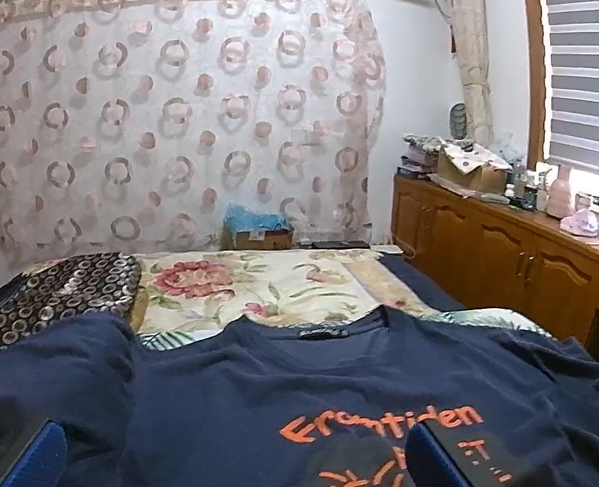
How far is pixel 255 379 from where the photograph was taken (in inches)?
13.58

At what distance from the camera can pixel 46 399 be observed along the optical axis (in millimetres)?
199

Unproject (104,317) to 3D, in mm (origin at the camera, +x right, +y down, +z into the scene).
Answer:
(-164, 60, 312)

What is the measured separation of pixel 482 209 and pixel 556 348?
1.381m

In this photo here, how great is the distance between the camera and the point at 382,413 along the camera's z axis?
0.318 meters

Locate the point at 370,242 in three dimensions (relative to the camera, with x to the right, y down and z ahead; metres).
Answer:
(0.423, -0.010, 2.409)

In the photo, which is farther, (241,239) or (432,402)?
(241,239)

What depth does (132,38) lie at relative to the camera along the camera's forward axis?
1.737 metres

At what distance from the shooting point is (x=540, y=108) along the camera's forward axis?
1.699 metres

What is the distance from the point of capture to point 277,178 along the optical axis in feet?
7.092

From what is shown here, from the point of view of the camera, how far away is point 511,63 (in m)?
1.804

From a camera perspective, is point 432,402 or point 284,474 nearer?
point 284,474

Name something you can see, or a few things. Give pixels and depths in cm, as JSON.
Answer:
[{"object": "dark patterned cloth", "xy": [42, 300], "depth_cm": 33.5}, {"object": "navy T-shirt", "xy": [240, 460], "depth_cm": 25.0}, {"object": "bed", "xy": [274, 281], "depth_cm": 130.4}]

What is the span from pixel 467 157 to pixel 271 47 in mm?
1115

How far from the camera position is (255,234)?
1.991 metres

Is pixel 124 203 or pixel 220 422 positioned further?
pixel 124 203

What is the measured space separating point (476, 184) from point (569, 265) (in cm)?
65.2

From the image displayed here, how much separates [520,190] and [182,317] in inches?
63.63
